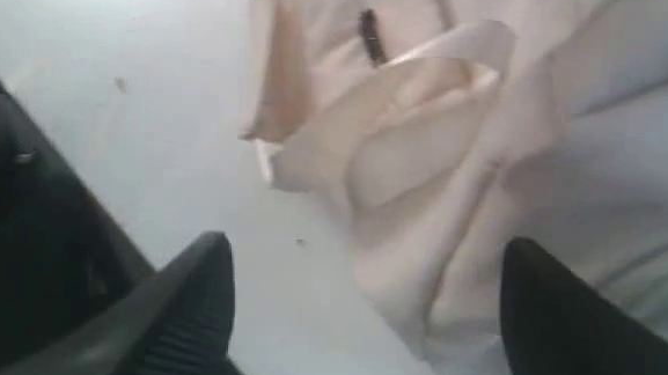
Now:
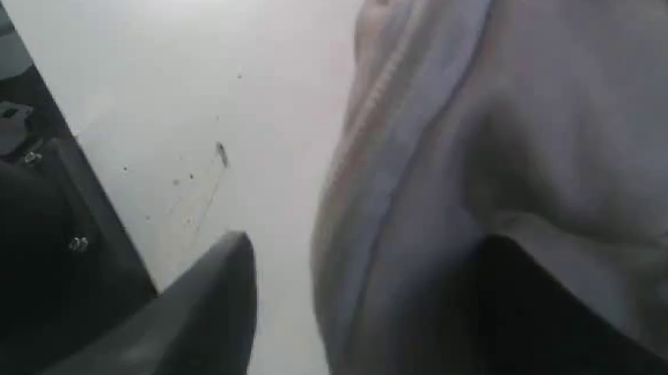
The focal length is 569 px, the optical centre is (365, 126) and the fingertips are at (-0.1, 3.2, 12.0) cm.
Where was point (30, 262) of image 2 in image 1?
out of view
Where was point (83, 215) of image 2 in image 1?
[24, 141]
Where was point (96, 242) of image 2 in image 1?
[35, 156]
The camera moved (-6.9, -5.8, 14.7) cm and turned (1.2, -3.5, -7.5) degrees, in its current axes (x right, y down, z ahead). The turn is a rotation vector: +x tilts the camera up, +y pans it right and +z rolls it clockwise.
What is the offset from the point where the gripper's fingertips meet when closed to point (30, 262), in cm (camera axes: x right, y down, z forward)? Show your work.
In image 1: out of view, so can't triangulate
Depth ≈ 28.0 cm
Right of the camera ≈ -16.3 cm
Down from the camera ≈ 6.6 cm
From the fingertips = (right, down, depth) − fingertips = (-16.3, 6.6, 28.0) − (-0.1, 3.2, 12.0) = (-16.2, 3.4, 16.0) cm
Between the fingers? no
